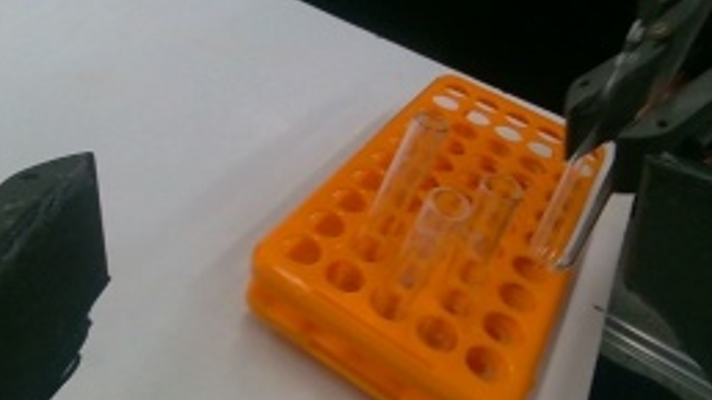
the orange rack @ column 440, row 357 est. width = 12 cm
